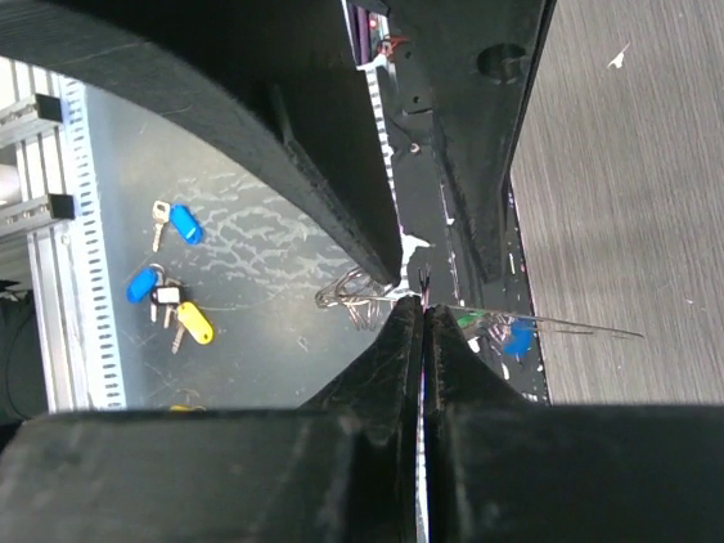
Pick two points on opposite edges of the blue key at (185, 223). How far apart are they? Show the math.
Real size ≈ 4.6 cm
Opposite edges: (173, 207), (199, 241)
Size in pixels = sqrt((199 - 173)^2 + (241 - 207)^2) = 43 px
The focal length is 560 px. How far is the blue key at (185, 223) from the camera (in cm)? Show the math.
Depth = focal length * real size / size in pixels = 560 * 4.6 / 43 = 59.9 cm
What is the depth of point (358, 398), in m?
0.081
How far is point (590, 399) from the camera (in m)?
0.438
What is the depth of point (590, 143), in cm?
43.7
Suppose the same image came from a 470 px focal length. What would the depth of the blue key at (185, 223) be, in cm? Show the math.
Depth = focal length * real size / size in pixels = 470 * 4.6 / 43 = 50.3 cm
